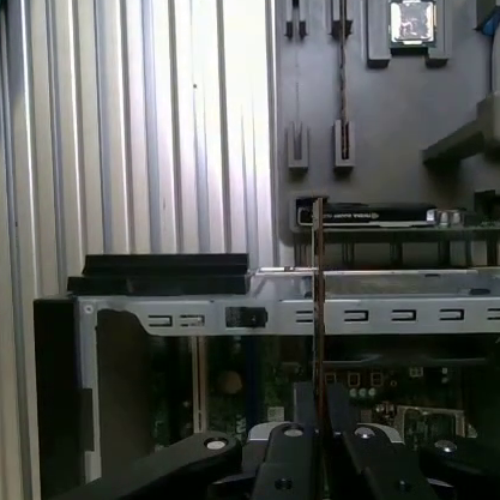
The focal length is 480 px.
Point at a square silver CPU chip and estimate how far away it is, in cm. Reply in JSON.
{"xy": [413, 17], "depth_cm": 36.2}
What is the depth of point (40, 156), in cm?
38.8
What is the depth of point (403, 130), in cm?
37.7
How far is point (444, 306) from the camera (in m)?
0.217
